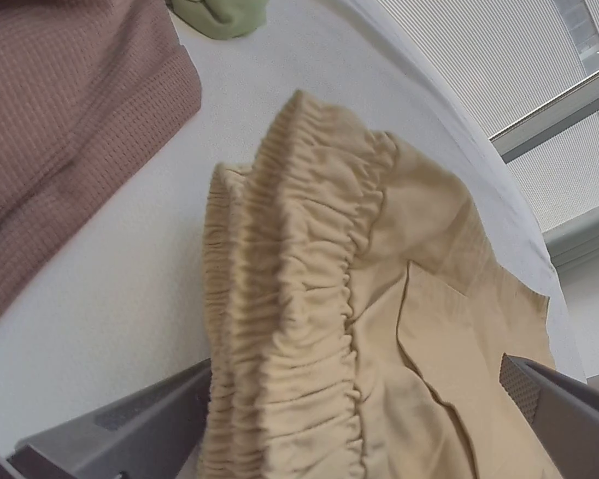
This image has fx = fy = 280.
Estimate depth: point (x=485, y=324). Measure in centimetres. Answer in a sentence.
It's roughly 20.6cm from the lens.

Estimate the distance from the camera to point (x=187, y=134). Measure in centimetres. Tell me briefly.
12.3cm.

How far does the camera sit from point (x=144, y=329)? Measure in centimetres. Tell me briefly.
8.6cm from the camera.

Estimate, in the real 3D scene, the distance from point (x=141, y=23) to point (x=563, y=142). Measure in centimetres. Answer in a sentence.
That's roughly 158.9cm.

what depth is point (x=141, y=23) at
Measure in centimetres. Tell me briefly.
About 10.6cm from the camera.

